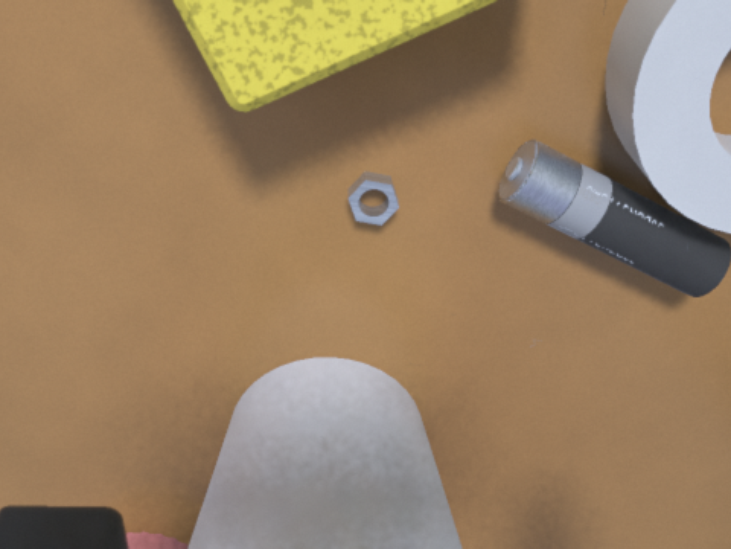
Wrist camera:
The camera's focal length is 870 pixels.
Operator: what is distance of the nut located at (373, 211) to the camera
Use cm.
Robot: 18.8
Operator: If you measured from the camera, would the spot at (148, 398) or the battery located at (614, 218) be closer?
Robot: battery located at (614, 218)
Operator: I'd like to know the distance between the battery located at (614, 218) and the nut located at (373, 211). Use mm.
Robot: 50
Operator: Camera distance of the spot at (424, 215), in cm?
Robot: 19.2
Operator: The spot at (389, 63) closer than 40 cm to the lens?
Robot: yes
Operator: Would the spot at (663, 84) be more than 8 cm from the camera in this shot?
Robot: yes
